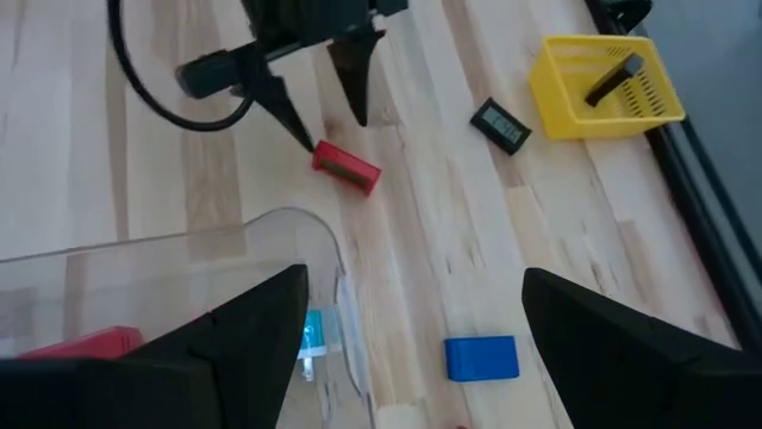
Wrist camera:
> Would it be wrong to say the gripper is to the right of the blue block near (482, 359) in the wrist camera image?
Yes
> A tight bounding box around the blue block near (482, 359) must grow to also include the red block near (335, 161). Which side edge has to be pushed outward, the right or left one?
Left
